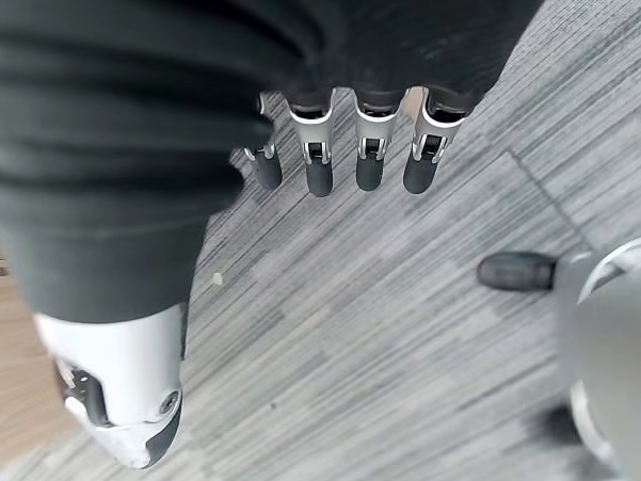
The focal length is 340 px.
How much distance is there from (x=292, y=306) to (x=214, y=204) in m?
0.60

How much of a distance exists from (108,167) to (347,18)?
0.05 m

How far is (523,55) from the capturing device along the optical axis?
1.742 ft

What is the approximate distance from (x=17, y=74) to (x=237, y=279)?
0.68 metres

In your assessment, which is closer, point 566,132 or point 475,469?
point 566,132

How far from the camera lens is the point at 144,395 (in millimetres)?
101

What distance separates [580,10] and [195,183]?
0.66m

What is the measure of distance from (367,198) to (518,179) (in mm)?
234

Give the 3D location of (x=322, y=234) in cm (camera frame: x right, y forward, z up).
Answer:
(0.4, 64.5, 1.2)

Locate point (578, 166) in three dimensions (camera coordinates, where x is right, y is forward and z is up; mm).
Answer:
(382, 530, 108)

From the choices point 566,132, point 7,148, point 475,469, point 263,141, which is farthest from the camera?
point 475,469

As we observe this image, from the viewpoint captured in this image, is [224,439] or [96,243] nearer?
[96,243]

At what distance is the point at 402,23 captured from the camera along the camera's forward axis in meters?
0.08

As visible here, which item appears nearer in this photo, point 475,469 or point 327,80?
point 327,80

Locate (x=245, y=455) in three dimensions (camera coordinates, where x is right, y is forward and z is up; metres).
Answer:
(-0.172, 0.745, -0.497)

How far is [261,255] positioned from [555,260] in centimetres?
50.4

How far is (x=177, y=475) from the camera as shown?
0.81m

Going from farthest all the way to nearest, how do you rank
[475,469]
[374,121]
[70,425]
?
[70,425], [475,469], [374,121]

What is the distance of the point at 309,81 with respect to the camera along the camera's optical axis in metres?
0.09

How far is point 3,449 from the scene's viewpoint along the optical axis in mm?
589

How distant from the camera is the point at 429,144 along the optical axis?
16.0 cm

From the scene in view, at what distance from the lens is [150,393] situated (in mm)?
102

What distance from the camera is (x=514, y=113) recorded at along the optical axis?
54.2cm
